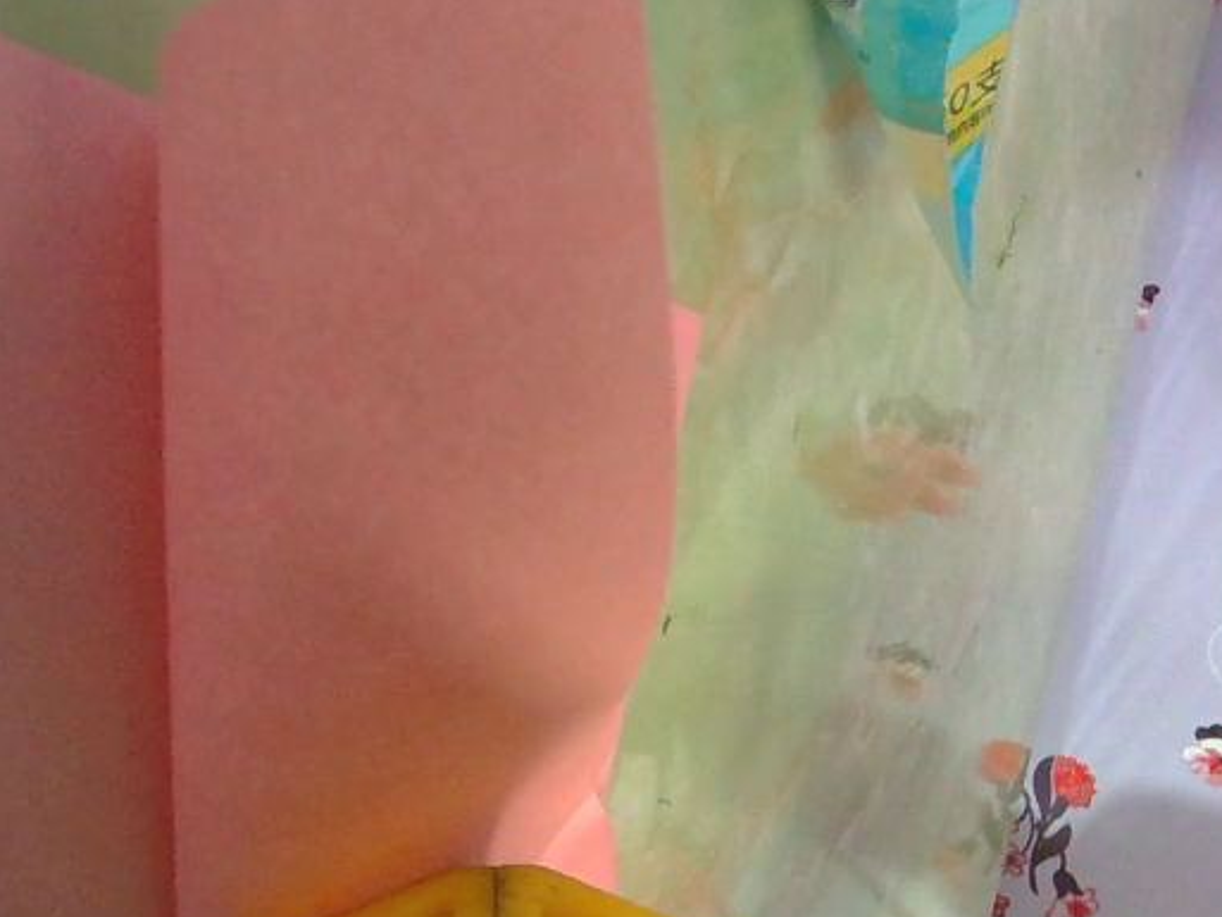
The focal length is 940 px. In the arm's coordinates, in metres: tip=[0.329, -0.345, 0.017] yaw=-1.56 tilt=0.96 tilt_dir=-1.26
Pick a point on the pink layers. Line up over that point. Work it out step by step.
Pink layers: at (394, 470)
Where the gripper would land: (496, 856)
Error right in the image ≈ -0.017 m
Error up in the image ≈ 0.042 m
Image right, in the arm's axes = (cos(yaw), sin(yaw)) = (cos(-1.56), sin(-1.56)) = (0.011, -1.000)
Image up, in the arm's axes = (-sin(yaw), cos(yaw)) = (1.000, 0.011)
Move = error right · image right + error up · image up = -0.017 · (0.011, -1.000) + 0.042 · (1.000, 0.011) = (0.042, 0.017) m
Target = tip + move = (0.329, -0.345) + (0.042, 0.017) = (0.371, -0.328) m
Length of the move = √(0.042² + 0.017²) = 0.045 m
Lined up already (within 0.02 m)? 0.045 ≥ 0.02, so no
